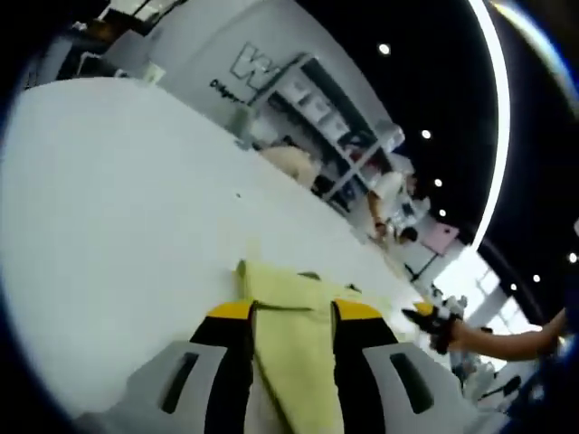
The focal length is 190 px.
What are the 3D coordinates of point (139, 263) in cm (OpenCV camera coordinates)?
(-11.4, 3.4, 10.5)

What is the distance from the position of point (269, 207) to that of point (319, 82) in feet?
7.913

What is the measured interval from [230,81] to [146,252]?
2.568 m

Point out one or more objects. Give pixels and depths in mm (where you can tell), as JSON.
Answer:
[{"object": "dark logo", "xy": [247, 64], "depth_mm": 1803}, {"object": "white table", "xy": [118, 209]}, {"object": "curved light strip", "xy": [504, 117]}]

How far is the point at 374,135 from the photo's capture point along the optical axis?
241.3 centimetres

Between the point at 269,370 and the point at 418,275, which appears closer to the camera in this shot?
the point at 269,370

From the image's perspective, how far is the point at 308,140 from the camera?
272.8 centimetres

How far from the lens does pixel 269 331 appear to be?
0.140m

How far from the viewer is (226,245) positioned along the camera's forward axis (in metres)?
0.207

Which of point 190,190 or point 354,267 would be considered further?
point 354,267

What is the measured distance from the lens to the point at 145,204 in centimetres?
14.7

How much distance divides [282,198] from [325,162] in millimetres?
2688

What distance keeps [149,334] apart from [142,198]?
5.29 inches

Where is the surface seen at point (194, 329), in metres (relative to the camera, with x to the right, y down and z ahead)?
(-0.069, 0.077, 0.103)

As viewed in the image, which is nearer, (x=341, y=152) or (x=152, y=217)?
(x=152, y=217)

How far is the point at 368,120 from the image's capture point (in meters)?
2.200

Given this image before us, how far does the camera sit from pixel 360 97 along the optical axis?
8.333ft

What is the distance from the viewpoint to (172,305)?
105 millimetres
